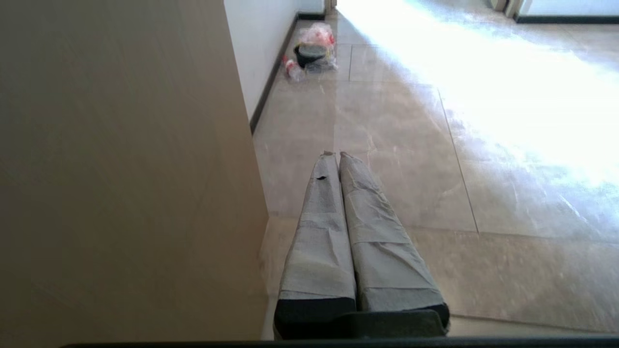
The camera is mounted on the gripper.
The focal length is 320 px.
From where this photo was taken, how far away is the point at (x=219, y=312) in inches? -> 18.4 in
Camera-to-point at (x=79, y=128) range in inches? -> 7.9 in
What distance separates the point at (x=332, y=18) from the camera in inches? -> 82.1 in
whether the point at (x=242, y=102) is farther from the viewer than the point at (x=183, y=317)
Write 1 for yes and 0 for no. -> 1
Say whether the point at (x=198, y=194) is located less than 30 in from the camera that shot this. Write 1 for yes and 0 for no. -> 1
